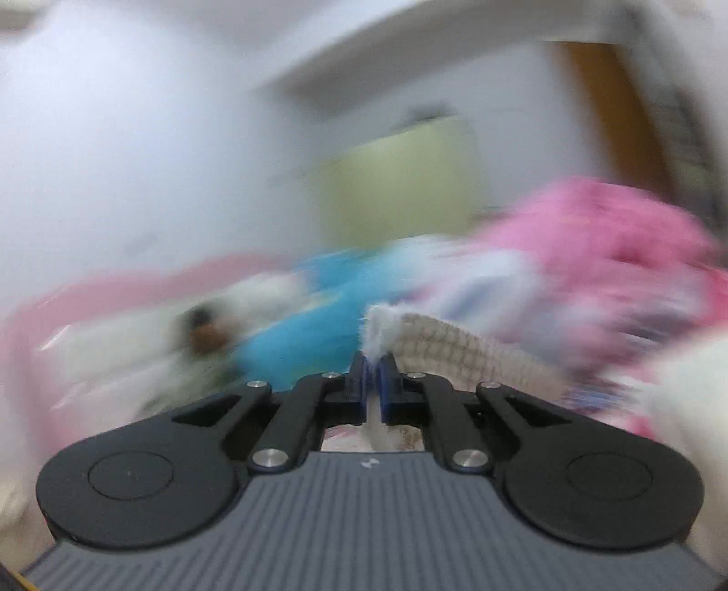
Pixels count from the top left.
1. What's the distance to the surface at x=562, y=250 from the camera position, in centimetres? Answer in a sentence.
The camera sees the surface at x=562, y=250 at a depth of 67.8 cm.
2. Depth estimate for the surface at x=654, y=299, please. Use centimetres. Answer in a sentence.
Along the camera's viewing axis, the surface at x=654, y=299 is 52.6 cm out.
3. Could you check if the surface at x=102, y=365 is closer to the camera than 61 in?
Yes
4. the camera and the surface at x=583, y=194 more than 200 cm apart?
No
